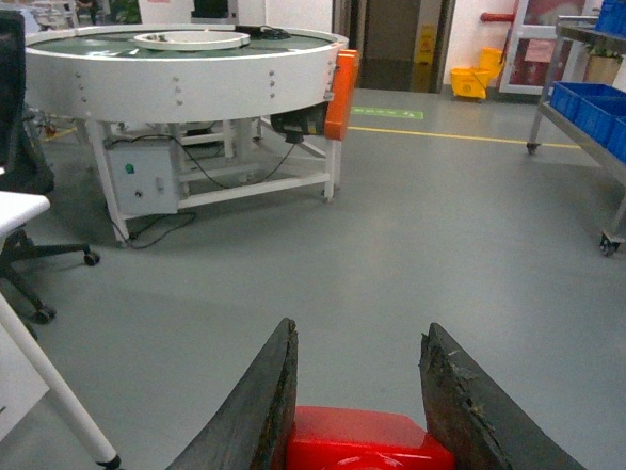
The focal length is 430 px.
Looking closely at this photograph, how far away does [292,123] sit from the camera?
2.169 meters

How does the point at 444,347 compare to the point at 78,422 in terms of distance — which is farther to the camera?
the point at 78,422

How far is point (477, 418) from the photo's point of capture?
6.9 centimetres

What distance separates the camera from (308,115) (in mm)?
2130

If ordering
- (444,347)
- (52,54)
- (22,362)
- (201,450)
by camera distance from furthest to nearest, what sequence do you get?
(52,54) > (22,362) > (444,347) > (201,450)

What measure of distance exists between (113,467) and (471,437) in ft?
4.020

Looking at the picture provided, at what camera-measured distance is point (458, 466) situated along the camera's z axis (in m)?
0.075

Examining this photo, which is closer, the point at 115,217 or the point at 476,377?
the point at 476,377

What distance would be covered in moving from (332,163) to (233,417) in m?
2.354

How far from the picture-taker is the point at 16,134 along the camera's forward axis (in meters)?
1.451

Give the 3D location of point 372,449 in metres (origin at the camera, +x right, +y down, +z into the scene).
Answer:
(0.010, 0.037, 0.074)

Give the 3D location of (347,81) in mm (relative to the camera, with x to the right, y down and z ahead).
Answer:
(163, -742, 2081)

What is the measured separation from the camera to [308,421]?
0.084 m

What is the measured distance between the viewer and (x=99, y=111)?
1693mm

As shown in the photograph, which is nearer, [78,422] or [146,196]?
[78,422]

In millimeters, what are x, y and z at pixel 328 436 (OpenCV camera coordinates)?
(3, 37, 77)

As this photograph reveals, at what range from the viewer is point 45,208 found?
0.767 metres

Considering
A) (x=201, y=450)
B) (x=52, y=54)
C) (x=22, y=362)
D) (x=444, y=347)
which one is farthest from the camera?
(x=52, y=54)

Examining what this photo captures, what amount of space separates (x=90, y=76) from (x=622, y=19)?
2767 mm

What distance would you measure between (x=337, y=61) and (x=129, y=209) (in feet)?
3.938

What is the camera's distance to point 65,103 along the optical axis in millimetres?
1728

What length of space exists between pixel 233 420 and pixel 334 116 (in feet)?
6.944
